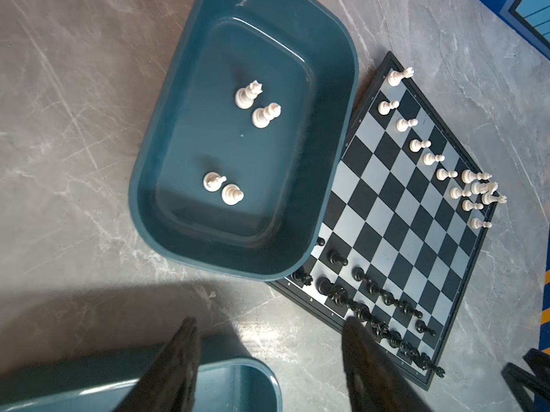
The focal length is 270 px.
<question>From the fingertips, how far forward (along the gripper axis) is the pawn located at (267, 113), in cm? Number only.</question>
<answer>20.8</answer>
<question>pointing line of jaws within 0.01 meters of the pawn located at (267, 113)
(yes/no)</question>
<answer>No.</answer>
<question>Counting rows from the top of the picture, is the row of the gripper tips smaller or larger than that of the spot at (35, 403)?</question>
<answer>Smaller.</answer>
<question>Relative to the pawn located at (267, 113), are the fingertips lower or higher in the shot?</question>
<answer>Lower.</answer>
